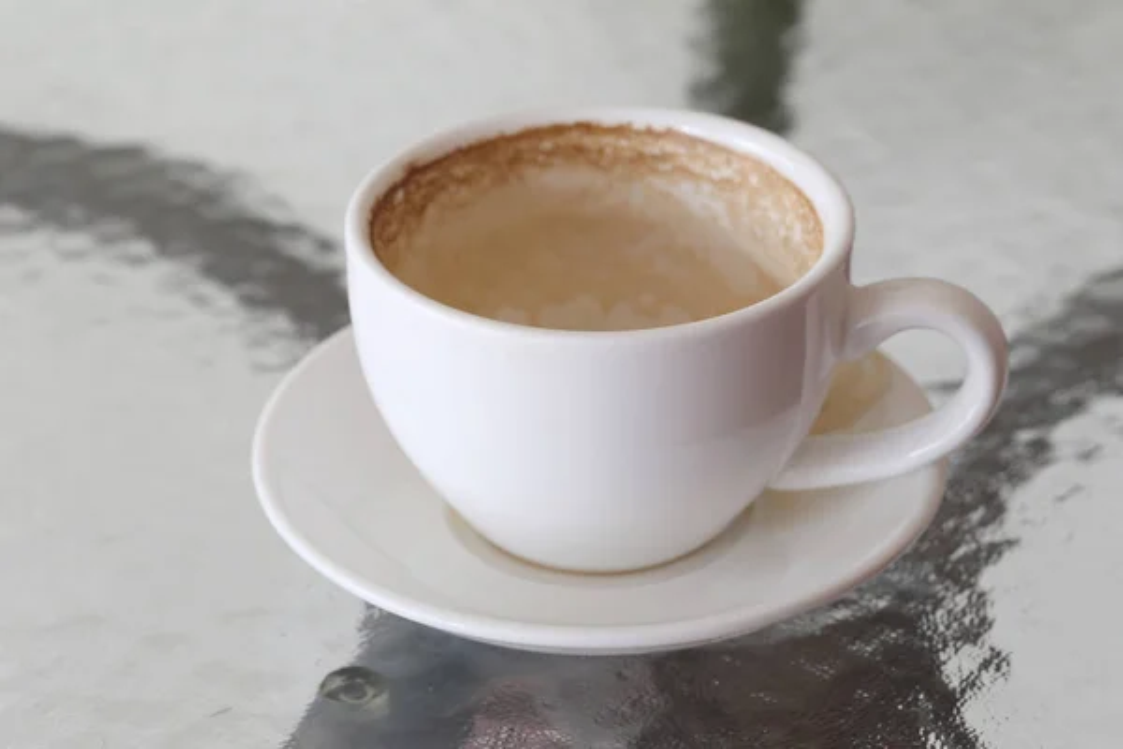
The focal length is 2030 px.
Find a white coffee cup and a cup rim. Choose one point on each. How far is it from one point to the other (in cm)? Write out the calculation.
White coffee cup: at (614, 390), depth ~ 36.4 cm
Cup rim: at (641, 118), depth ~ 44.2 cm
Difference in the image plane ~ 5.9 cm
Depth difference = 44.2 - 36.4 = 7.8 cm
Total distance = sqrt(difference in the image plane**2 + depth difference**2) = sqrt(5.9**2 + 7.8**2) = 9.8 cm
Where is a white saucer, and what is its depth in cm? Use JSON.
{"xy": [539, 605], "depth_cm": 38.6}
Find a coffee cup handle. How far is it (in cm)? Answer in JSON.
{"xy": [931, 427], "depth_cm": 39.9}
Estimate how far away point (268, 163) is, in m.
0.576
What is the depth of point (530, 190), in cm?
45.0
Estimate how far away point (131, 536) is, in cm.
44.4
